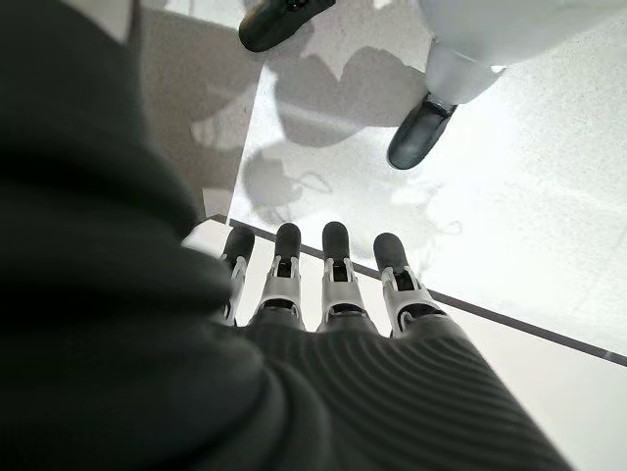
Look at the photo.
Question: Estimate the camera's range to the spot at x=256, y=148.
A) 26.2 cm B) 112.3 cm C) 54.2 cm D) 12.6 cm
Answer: C

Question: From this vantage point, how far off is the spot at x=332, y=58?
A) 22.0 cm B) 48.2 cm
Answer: B

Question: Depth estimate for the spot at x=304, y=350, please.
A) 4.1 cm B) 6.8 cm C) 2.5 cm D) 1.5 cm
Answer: B

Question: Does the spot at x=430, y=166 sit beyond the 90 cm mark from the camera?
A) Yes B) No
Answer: B

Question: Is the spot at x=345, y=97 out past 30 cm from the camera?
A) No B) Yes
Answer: B

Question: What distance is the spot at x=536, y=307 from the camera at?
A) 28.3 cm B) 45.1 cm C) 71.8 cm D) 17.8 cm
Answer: B

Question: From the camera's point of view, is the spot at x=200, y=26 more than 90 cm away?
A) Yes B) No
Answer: B

